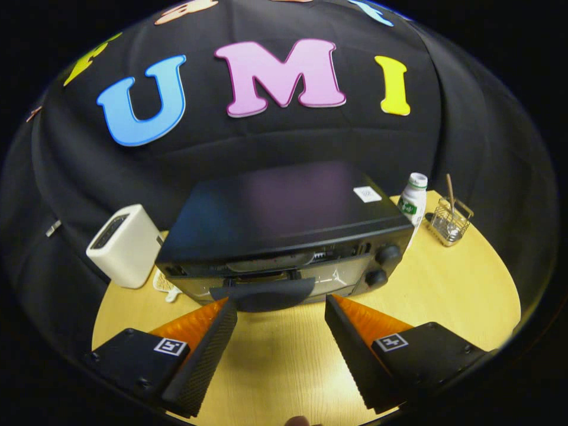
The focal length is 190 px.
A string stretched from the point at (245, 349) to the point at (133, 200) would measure 0.717 m.
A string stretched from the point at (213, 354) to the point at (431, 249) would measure 0.471 m.
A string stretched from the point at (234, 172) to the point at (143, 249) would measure 0.407 m.
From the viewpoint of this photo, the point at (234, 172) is 0.639 m away.
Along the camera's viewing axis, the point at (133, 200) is 0.599 m out.
